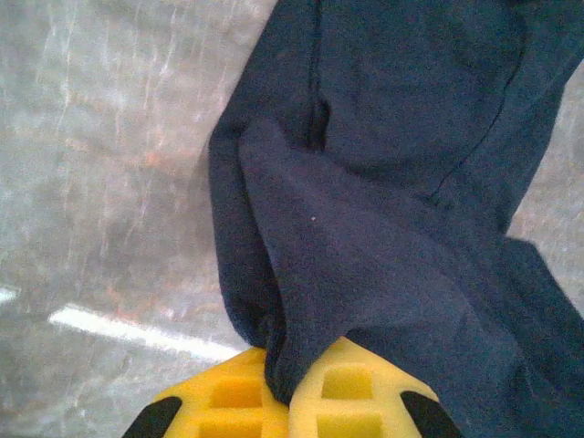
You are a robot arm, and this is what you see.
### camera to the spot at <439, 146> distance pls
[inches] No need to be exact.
Around 11 inches.

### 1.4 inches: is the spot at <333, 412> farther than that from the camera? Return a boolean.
True

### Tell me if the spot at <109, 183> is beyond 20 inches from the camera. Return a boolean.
False

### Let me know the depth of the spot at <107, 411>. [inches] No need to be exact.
Around 9 inches.

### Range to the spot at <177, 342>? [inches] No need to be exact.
Around 10 inches.

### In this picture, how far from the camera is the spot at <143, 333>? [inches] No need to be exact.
Around 9 inches.

